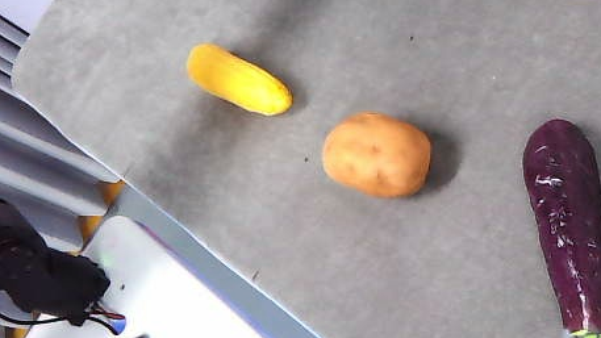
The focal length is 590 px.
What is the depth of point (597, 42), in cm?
43.8
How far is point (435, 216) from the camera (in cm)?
45.6
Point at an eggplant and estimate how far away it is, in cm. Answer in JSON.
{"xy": [559, 158], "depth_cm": 38.4}
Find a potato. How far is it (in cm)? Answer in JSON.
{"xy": [375, 154], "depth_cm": 43.3}
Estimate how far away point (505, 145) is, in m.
0.447
